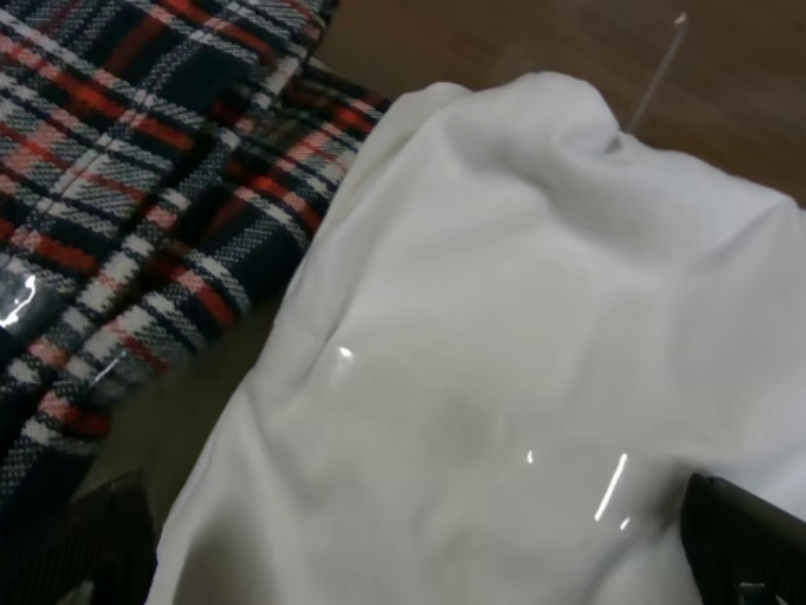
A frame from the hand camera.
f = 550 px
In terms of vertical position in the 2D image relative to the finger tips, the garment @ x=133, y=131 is further up.
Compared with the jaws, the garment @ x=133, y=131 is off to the left.
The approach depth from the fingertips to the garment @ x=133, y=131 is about 3 in.
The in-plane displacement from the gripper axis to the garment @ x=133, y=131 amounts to 3 in to the left and 2 in up.
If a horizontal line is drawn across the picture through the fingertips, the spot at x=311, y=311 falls above it.
